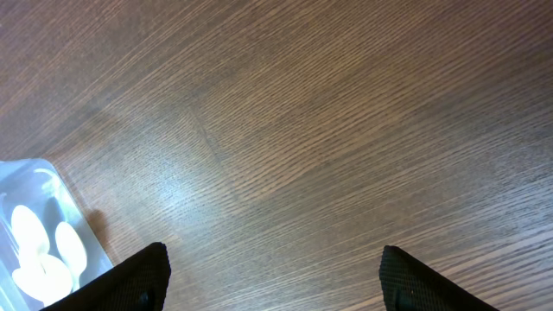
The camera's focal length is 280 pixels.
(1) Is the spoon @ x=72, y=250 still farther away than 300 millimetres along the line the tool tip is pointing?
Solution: No
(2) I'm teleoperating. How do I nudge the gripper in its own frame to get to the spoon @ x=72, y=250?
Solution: Left by 8.0 inches, then down by 5.1 inches, then forward by 5.5 inches
